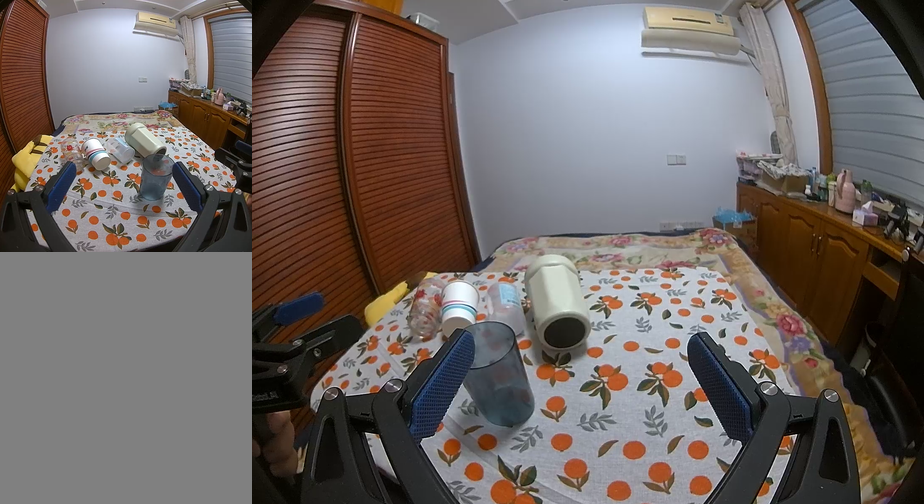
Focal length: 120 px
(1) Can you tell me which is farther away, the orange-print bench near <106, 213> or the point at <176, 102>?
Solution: point at <176, 102>
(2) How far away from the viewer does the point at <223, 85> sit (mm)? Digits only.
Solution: 1391
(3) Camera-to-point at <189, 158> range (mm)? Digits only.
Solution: 371
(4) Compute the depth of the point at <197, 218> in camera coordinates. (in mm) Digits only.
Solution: 41
